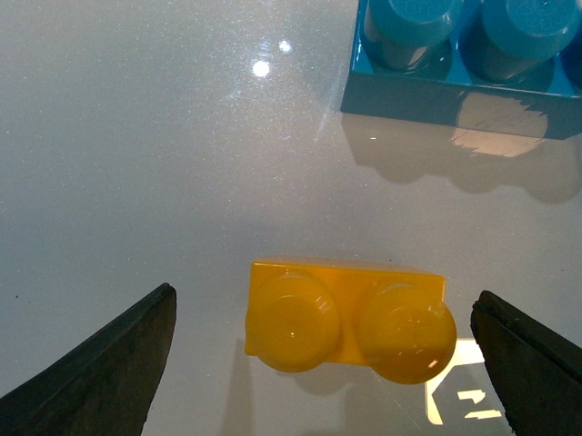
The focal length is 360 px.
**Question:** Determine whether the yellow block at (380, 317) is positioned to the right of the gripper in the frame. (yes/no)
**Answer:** Yes.

